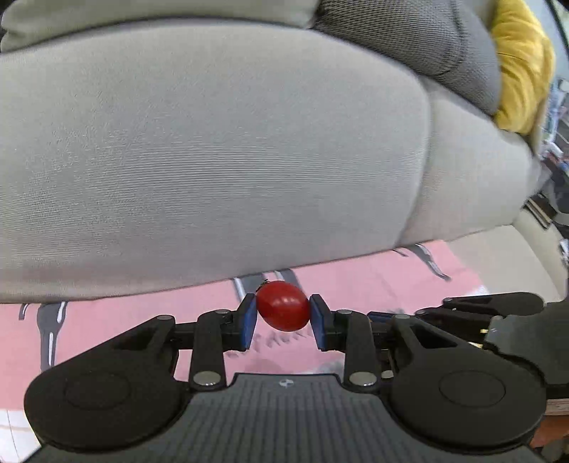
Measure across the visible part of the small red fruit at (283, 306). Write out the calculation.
Physical size ≈ 2.8 cm
Edges: (283, 281), (283, 331)
Apparent size = 331 - 281 = 50 px
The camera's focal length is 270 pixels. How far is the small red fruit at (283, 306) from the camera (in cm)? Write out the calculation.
Distance = focal length × physical size / apparent size = 270 × 2.8 / 50 = 15.1 cm
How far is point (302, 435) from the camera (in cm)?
4.3
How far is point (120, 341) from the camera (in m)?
0.072
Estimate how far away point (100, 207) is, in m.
0.216
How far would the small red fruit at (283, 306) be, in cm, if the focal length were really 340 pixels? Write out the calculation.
Distance = focal length × physical size / apparent size = 340 × 2.8 / 50 = 19.0 cm
